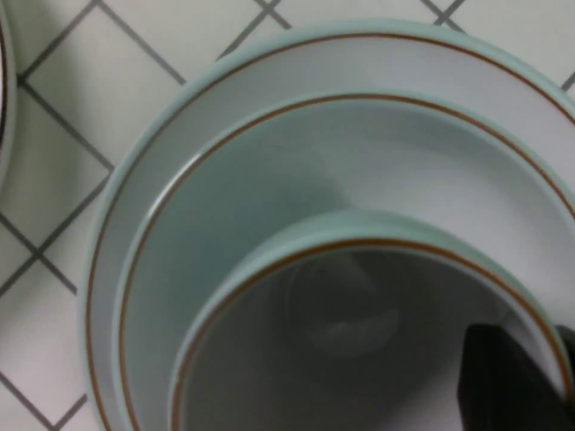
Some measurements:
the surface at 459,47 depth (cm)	17.3
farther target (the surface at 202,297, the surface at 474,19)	surface at 474,19
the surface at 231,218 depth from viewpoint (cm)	16.0
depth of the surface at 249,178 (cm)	15.7
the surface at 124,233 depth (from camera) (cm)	17.9
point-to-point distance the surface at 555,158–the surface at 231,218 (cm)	10.4
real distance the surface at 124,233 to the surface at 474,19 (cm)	14.2
